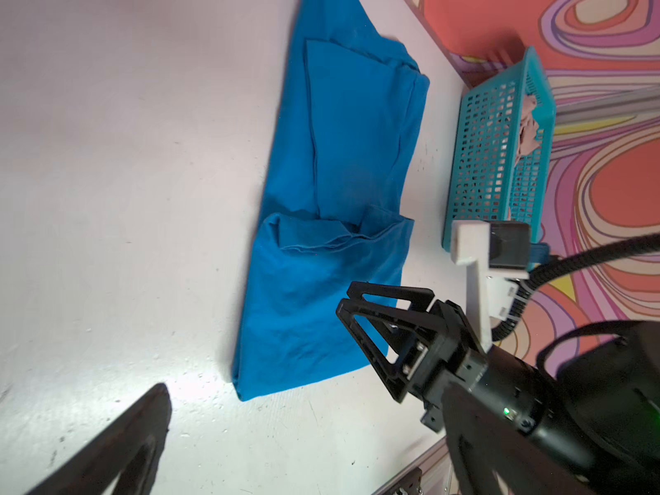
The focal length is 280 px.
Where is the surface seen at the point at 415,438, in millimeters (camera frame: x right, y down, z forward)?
(165, 351, 570)

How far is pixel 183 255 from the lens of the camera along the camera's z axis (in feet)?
0.708

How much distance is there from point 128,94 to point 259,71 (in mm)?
114

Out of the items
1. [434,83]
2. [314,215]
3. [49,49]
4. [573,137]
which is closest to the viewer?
[49,49]

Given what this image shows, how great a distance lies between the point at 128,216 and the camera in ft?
0.609

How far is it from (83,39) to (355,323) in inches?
10.63

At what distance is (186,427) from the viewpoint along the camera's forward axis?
23.5 centimetres

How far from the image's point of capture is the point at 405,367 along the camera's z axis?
0.227 meters

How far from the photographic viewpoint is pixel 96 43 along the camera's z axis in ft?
0.533

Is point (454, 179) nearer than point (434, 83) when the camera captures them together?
No

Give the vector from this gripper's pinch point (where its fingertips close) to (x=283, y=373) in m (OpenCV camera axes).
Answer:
(-0.040, 0.073, 0.191)

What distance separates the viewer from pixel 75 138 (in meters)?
0.160

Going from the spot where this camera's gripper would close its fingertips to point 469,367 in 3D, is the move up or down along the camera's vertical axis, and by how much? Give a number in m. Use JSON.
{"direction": "down", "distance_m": 0.030}

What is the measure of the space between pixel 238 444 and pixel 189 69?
1.063 ft

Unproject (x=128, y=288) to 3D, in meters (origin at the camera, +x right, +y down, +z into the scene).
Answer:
(-0.148, 0.028, 0.190)

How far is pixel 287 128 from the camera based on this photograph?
0.886 ft

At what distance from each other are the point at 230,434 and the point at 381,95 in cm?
40.6

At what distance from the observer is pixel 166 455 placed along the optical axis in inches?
8.84

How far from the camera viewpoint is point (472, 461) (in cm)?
8.5

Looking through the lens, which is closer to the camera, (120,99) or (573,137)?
(120,99)

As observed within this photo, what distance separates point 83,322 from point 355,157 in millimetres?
302

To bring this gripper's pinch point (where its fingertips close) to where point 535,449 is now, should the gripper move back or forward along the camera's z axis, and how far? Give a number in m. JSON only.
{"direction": "back", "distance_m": 0.025}

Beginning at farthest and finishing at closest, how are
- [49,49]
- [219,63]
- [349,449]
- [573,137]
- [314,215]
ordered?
[573,137], [349,449], [314,215], [219,63], [49,49]

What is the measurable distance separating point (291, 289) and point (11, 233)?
21.2 centimetres

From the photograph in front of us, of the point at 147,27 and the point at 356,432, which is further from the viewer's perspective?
the point at 356,432

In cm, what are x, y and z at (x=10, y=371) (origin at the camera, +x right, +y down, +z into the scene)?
(-19.3, 7.0, 15.1)

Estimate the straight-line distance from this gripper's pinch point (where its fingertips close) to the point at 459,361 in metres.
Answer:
0.154
